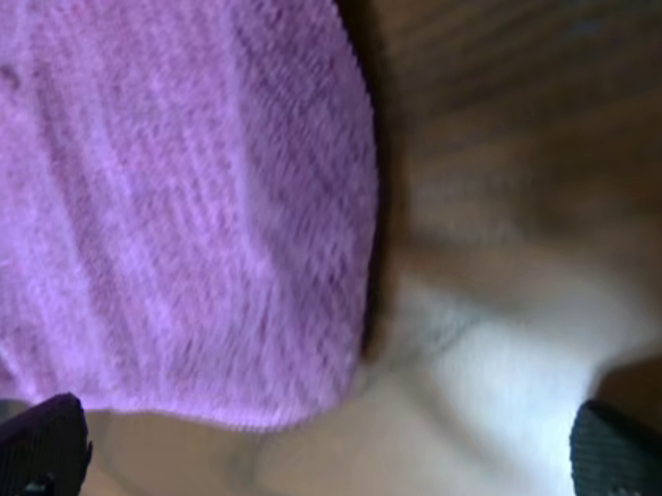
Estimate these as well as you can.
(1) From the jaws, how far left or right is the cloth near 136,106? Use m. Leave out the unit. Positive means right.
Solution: -0.058
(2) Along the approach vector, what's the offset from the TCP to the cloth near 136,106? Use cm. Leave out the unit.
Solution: 8.9
